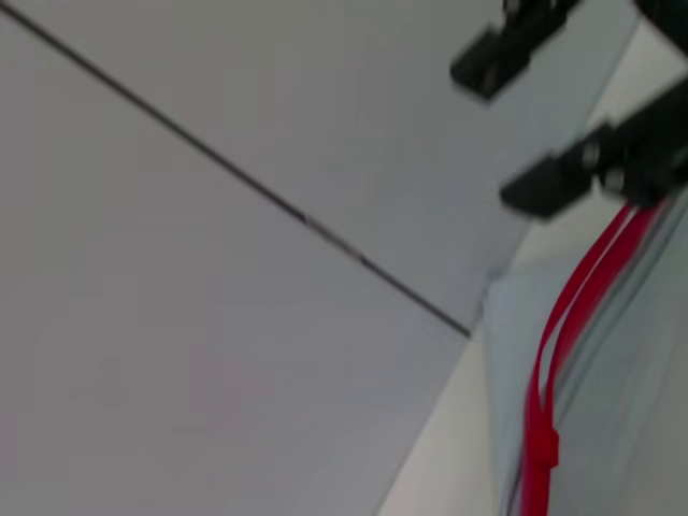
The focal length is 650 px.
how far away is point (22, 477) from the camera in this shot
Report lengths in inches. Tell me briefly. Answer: 12.1 inches or so.
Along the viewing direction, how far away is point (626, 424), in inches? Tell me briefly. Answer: Maybe 13.6 inches.
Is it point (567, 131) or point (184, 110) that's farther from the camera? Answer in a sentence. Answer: It would be point (567, 131).
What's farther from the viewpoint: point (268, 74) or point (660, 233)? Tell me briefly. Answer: point (660, 233)
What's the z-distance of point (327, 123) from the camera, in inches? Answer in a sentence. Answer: The camera is 13.6 inches from point (327, 123).
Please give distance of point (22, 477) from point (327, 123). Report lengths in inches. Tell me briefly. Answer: 9.0 inches or so.
